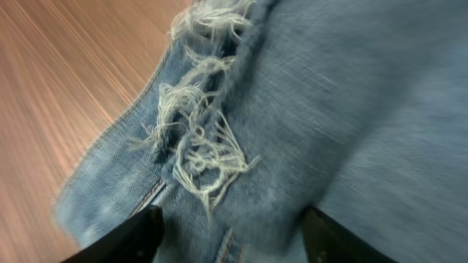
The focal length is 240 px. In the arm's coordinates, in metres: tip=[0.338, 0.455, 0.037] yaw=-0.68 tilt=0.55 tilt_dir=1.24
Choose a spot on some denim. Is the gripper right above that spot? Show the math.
Denim: pixel (338, 101)
Spot straight below the gripper: (242, 203)
Offset right in the image ~ 0.050 m
Offset up in the image ~ 0.053 m
Image right, in the arm's axes = (cos(yaw), sin(yaw)) = (cos(-0.68), sin(-0.68)) = (0.778, -0.629)
Image up, in the arm's axes = (-sin(yaw), cos(yaw)) = (0.629, 0.778)
Move = offset right * image right + offset up * image up = 0.050 * (0.778, -0.629) + 0.053 * (0.629, 0.778) = (0.072, 0.010) m
Target = tip + move = (0.338, 0.455) + (0.072, 0.010) = (0.410, 0.465) m
Length of the move = sqrt(0.072**2 + 0.010**2) = 0.073 m
Lined up (within 0.02 m)? 0.073 >= 0.02, so no
